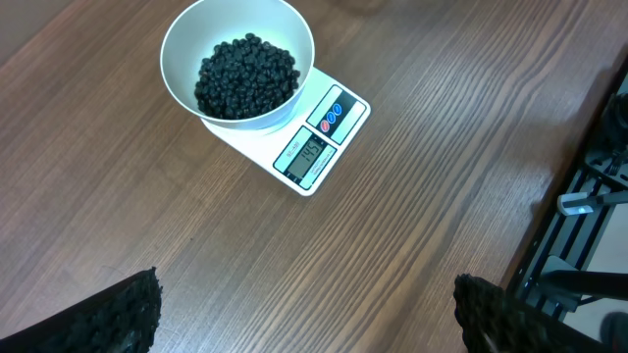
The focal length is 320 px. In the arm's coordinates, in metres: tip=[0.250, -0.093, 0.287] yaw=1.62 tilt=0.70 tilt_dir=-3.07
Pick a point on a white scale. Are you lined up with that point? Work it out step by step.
White scale: at (297, 148)
Going straight down, the gripper lands at: (319, 265)
Gap right in the picture ≈ -0.028 m
Gap up in the picture ≈ 0.144 m
Picture right, in the arm's axes = (cos(yaw), sin(yaw)) = (cos(1.62), sin(1.62)) = (-0.049, 0.999)
Picture up, in the arm's axes = (-sin(yaw), cos(yaw)) = (-0.999, -0.049)
Move = gap right · picture right + gap up · picture up = -0.028 · (-0.049, 0.999) + 0.144 · (-0.999, -0.049) = (-0.142, -0.035) m
Target = tip + move = (0.250, -0.093) + (-0.142, -0.035) = (0.108, -0.128) m
Length of the move = √((-0.142)² + (-0.035)²) = 0.146 m
Lined up (within 0.02 m)? 0.146 ≥ 0.02, so no
